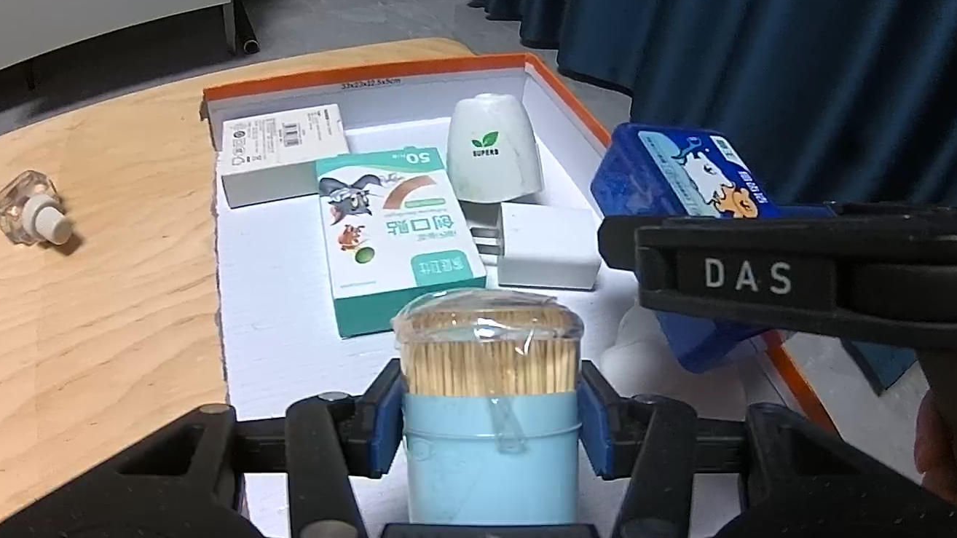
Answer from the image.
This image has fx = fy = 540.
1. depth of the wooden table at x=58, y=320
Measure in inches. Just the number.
8.5
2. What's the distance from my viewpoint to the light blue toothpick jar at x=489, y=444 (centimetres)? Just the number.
11.0
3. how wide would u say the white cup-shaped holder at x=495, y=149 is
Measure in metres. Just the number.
0.048
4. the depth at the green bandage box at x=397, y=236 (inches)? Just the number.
9.6
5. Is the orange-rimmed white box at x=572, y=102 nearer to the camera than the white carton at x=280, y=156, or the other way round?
white carton
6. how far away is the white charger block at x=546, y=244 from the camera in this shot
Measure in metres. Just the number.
0.263
